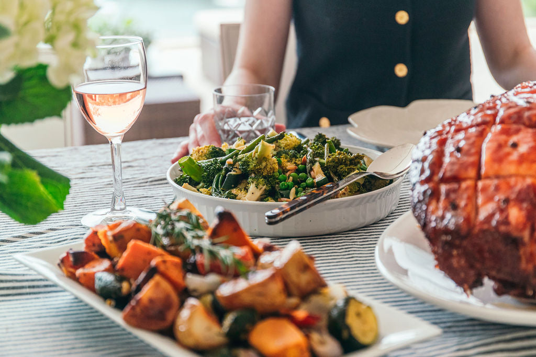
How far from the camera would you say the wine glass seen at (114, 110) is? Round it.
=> 35 in.
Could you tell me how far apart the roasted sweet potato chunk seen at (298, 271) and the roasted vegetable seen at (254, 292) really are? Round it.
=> 2 in.
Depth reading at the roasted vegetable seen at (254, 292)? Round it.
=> 24 in.
